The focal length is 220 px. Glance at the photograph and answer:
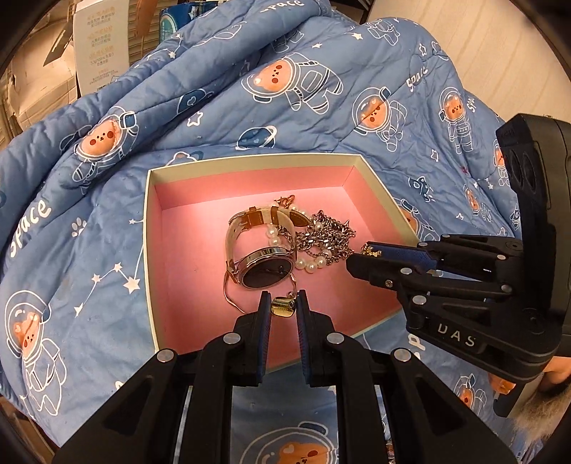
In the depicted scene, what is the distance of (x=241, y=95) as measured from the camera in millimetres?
201

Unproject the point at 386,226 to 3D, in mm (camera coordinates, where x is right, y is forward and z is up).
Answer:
(97, 194, 13)

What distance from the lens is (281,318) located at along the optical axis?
15.3 centimetres

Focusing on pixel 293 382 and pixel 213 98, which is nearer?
pixel 293 382

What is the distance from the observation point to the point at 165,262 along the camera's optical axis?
15.2 centimetres

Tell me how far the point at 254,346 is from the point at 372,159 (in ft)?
0.947

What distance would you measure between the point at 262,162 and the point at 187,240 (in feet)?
0.294

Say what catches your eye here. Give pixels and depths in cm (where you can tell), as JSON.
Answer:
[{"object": "watch", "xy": [266, 271], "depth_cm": 14.3}, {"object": "quilt", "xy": [321, 89], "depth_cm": 21.0}, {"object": "silver chain", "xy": [328, 235]}, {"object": "pink-lined box", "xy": [178, 250], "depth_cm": 16.0}, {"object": "pearl string", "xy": [310, 264]}, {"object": "white carton", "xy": [100, 46]}]

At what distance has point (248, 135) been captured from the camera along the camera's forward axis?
0.778ft

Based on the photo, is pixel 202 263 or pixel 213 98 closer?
pixel 202 263

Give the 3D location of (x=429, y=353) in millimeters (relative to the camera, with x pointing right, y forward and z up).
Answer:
(139, 156, -109)

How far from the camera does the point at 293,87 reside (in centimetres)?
20.1

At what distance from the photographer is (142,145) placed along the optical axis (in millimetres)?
188

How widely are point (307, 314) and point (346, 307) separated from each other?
85 mm

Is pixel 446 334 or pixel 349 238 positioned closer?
pixel 446 334

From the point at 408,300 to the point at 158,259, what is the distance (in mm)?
154

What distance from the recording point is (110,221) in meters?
0.149

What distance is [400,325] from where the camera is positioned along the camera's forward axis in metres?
0.167
